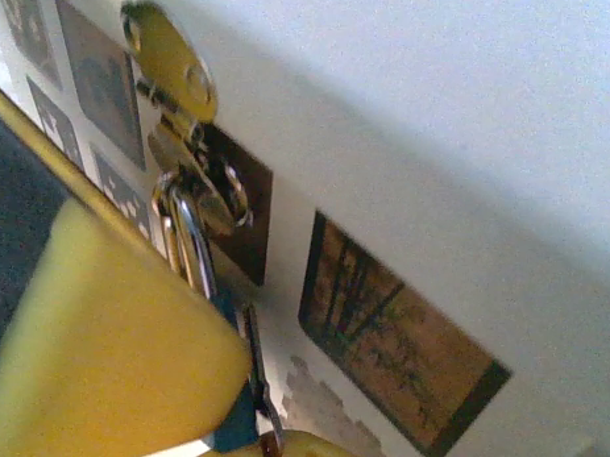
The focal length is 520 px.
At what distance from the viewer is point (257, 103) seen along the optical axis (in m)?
0.06

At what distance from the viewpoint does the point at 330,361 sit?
0.250 ft

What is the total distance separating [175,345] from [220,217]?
23 millimetres

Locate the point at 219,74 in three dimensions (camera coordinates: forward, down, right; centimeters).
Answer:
(6.4, -1.9, -1.1)

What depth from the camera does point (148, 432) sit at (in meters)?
0.06

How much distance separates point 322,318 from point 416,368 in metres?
0.02

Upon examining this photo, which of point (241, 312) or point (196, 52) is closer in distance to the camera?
point (196, 52)

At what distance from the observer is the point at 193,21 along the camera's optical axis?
0.06 meters

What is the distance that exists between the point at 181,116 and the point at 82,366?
0.04m

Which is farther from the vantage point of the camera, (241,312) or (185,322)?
(241,312)

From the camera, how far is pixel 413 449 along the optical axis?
0.07 m

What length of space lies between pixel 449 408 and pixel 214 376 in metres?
0.03

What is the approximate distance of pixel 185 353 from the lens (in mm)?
65

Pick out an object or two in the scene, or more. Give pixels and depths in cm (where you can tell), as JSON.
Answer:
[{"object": "box", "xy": [473, 104]}, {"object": "padlock", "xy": [193, 253], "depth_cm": 7.8}, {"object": "key", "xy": [258, 373]}]

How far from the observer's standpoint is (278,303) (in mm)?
81

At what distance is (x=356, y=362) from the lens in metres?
0.07

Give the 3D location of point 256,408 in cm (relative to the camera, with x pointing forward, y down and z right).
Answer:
(8.3, 3.0, -0.8)
